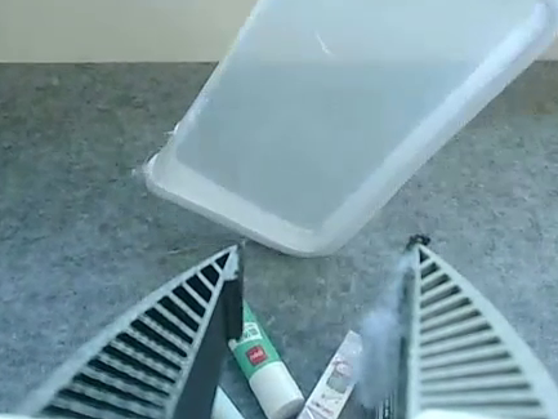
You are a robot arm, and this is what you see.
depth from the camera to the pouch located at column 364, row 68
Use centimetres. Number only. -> 28.4
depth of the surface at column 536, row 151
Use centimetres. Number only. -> 48.3
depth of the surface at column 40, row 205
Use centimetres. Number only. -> 37.4
